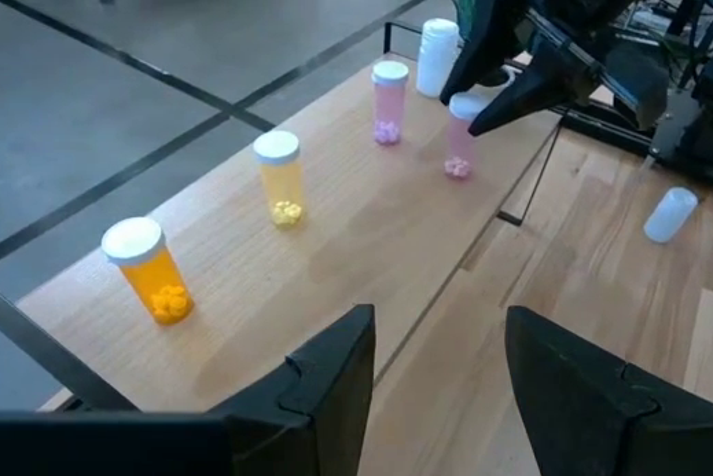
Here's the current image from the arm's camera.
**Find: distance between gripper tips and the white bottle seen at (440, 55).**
around 34.4 centimetres

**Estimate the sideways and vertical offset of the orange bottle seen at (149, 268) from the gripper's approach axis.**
left by 13.5 centimetres / down by 2.5 centimetres

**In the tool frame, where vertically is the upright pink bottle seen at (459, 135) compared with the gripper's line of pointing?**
up by 2.0 centimetres

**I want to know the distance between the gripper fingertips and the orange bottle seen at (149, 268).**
around 17.0 centimetres

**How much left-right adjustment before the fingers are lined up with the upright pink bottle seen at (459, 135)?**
right by 2.9 centimetres

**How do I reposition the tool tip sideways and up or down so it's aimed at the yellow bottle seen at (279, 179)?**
left by 8.9 centimetres / up by 0.3 centimetres

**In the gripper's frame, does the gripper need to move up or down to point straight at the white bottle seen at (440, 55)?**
up

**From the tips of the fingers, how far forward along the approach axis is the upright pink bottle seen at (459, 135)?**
around 26.7 centimetres

